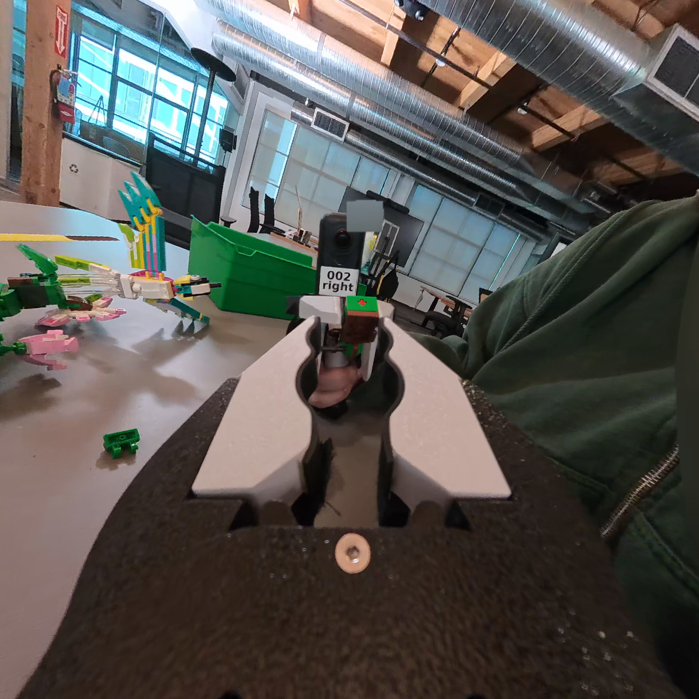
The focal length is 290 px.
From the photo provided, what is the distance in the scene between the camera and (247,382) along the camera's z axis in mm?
92

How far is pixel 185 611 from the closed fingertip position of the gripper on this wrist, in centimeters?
12.4

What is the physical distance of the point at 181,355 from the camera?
0.965ft

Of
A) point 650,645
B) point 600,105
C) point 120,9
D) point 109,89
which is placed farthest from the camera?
point 109,89

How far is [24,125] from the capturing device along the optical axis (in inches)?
96.76

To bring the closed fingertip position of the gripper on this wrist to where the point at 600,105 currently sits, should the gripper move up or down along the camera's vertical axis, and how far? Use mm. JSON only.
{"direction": "up", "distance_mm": 1986}

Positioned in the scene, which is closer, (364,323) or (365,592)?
(365,592)

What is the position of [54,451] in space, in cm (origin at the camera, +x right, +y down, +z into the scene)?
(-15.9, 5.5, 15.8)

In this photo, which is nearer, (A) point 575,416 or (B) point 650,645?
(B) point 650,645

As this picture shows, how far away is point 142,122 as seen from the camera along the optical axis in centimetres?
456.1

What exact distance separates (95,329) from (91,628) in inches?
12.27

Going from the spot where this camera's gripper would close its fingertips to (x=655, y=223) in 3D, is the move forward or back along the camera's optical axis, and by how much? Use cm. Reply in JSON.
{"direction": "forward", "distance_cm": 8.8}

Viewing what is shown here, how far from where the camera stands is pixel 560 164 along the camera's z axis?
435.9cm

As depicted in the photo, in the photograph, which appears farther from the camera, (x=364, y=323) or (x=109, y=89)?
(x=109, y=89)

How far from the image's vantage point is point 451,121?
13.127ft

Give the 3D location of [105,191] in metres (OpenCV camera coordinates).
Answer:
(-2.847, -1.843, 3.425)

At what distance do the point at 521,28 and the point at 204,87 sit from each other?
466.2 cm

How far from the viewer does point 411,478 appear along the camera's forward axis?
6.8cm

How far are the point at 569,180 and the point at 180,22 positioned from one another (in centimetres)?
550.8

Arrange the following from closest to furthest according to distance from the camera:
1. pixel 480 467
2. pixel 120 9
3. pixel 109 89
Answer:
pixel 480 467, pixel 120 9, pixel 109 89

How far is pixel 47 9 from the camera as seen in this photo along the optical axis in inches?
87.90

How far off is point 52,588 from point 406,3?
12.264ft

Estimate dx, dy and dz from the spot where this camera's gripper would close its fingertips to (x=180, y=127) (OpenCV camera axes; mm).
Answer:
(-2699, -3528, 4538)

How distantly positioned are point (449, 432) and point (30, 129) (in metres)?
4.068

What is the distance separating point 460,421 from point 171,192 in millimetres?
2411

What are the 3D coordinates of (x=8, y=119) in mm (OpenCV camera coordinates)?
(-3961, -2678, 3411)

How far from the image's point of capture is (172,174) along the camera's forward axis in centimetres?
183.9
